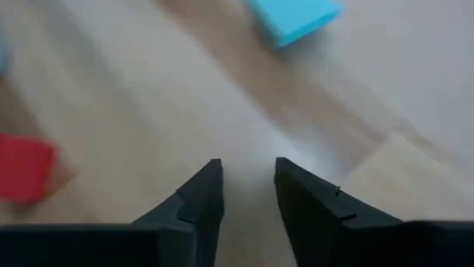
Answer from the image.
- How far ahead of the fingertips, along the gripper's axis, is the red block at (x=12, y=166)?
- 1.2 cm
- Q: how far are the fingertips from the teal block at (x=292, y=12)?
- 7.1 cm
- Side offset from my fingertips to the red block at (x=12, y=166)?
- 11.5 cm left
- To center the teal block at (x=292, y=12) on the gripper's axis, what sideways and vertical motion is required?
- 1.8 cm right, 6.4 cm up
